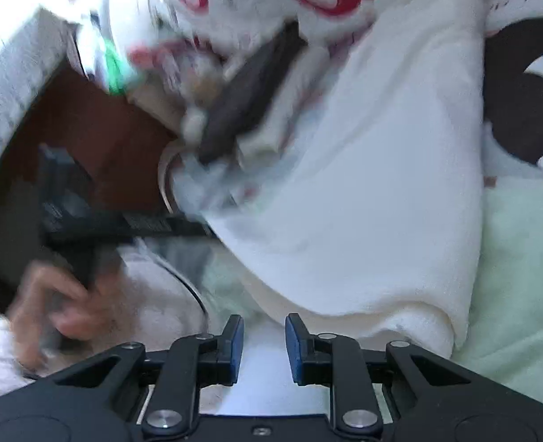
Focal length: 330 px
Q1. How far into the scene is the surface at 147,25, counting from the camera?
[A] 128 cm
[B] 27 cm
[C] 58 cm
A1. [A] 128 cm

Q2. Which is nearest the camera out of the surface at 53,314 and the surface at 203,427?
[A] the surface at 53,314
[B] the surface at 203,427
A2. [B] the surface at 203,427

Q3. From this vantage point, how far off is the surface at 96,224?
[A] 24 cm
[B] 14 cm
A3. [A] 24 cm

